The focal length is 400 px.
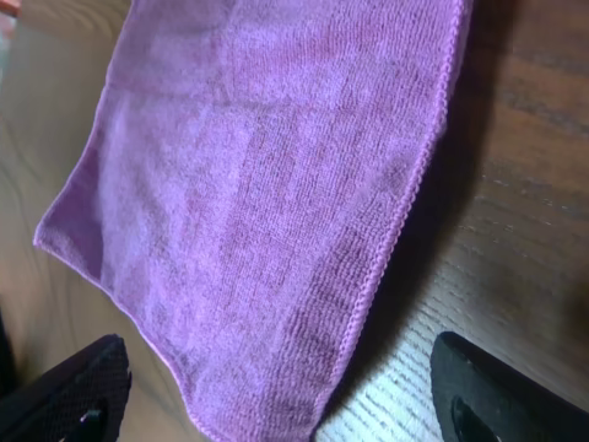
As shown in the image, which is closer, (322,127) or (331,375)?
(331,375)

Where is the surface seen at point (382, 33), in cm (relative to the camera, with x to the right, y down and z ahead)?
(3.5, -7.5, 16.1)

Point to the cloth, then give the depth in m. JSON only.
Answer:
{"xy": [266, 184], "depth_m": 0.192}

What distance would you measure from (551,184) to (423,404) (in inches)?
3.11

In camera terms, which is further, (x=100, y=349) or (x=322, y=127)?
(x=322, y=127)

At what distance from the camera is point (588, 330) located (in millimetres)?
108

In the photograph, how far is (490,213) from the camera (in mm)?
128

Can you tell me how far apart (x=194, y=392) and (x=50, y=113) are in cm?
42.3

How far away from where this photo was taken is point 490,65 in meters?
0.133

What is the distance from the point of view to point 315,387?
14.6cm

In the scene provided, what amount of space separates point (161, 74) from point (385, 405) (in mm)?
257

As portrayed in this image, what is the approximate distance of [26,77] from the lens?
1.883 ft

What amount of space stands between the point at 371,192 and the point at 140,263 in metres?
0.175

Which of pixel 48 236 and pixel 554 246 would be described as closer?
pixel 554 246

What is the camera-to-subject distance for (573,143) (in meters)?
0.116

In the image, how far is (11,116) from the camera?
60.9cm

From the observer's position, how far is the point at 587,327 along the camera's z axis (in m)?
0.109

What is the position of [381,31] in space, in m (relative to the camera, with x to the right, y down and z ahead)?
(0.035, -0.077, 0.162)
